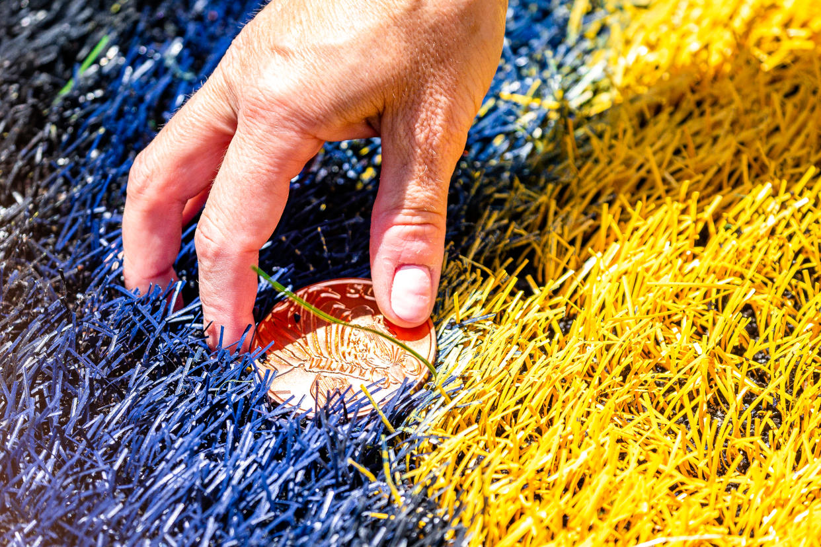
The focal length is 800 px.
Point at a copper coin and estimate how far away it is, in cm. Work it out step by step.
Location: (339, 347)
Edge pixels: (254, 343), (434, 349)
Size in the image = √((434 - 254)² + (349 - 343)²) = 180 px
Physical size ≈ 5.5 cm
Depth = focal length × physical size / size in the image = 800 × 5.5 / 180 = 24.4 cm
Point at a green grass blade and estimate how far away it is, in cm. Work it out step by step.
Location: (342, 322)
Edge pixels: (251, 267), (435, 369)
Size in the image = √((435 - 251)² + (369 - 267)²) = 210 px
Physical size ≈ 5.7 cm
Depth = focal length × physical size / size in the image = 800 × 5.7 / 210 = 21.7 cm
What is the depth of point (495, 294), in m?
0.264
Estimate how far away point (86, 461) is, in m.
0.218
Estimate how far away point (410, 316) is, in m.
0.237
